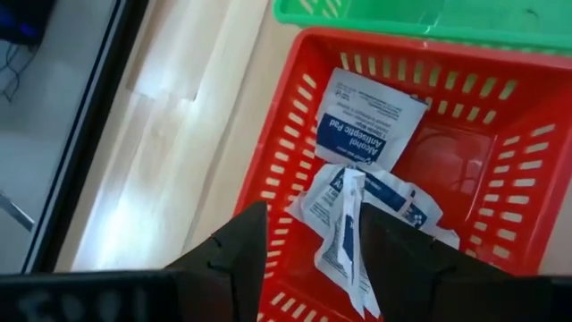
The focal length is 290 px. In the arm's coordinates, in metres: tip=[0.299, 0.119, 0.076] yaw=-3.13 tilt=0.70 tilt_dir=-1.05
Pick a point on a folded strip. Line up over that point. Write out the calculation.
Folded strip: pixel (347, 241)
Where the gripper would land: (340, 219)
Error right in the image ≈ 0.004 m
Error up in the image ≈ -0.011 m
Image right, in the arm's axes = (cos(yaw), sin(yaw)) = (cos(-3.13), sin(-3.13)) = (-1.000, -0.012)
Image up, in the arm's axes = (-sin(yaw), cos(yaw)) = (0.012, -1.000)
Move = error right × image right + error up × image up = 0.004 × (-1.000, -0.012) + (-0.011) × (0.012, -1.000) = (-0.004, 0.011) m
New position = tip + move = (0.299, 0.119) + (-0.004, 0.011) = (0.295, 0.130) m
Length of the move = √((-0.004)² + 0.011²) = 0.012 m
Already lined up (within 0.02 m)? 0.012 < 0.02, so yes
